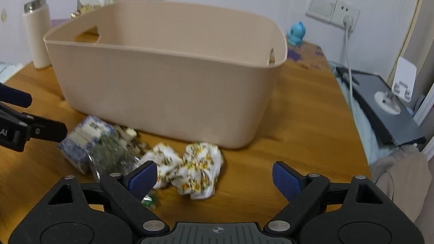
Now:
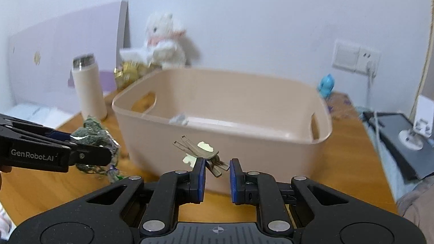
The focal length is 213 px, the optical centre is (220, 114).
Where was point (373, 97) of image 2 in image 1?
[348, 53]
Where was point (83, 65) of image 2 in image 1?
[34, 9]
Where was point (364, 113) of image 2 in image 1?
[337, 68]
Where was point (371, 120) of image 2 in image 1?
[345, 76]
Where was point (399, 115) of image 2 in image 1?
[376, 77]
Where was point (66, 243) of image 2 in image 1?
on the gripper
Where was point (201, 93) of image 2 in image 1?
[151, 28]
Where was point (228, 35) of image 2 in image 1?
out of view
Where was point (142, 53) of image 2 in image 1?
out of view
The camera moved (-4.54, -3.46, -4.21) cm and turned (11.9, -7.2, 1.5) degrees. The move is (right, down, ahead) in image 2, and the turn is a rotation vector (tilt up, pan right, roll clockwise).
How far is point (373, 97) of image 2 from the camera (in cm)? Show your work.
Match in image 1: (348, 53)
Lens distortion: too large to triangulate
Depth ~ 62.2 cm
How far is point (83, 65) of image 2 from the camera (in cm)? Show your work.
Match in image 1: (34, 9)
Lens distortion: too large to triangulate
Depth ~ 37.8 cm
